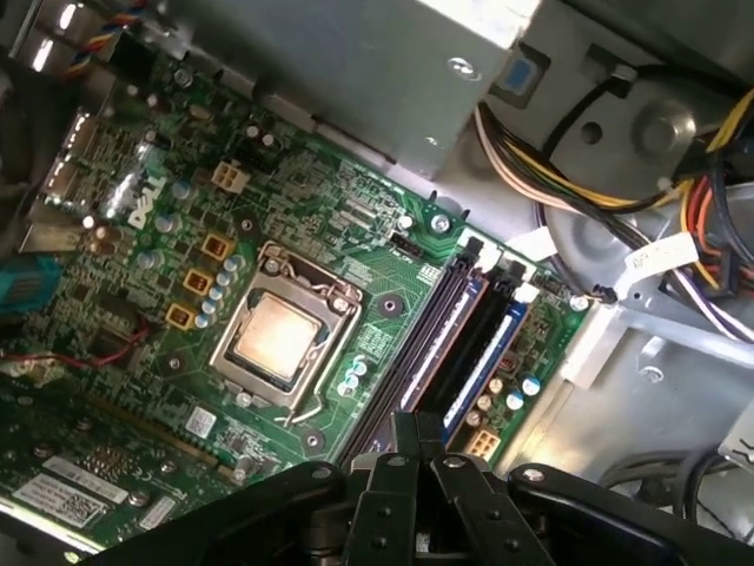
Operator: Determine the physical width of the processor socket at (280,336). (in cm) Just the number.
Robot: 5.1
